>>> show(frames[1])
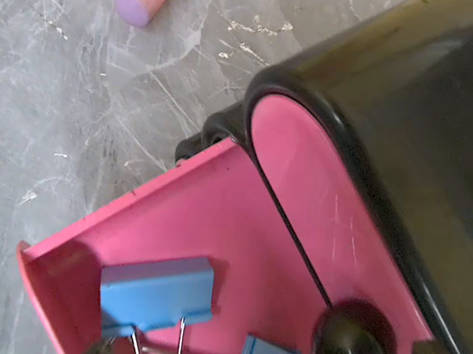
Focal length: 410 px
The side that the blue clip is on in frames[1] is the left.
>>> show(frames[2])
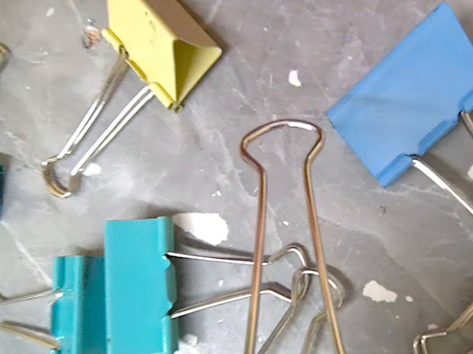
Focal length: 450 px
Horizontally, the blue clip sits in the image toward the right.
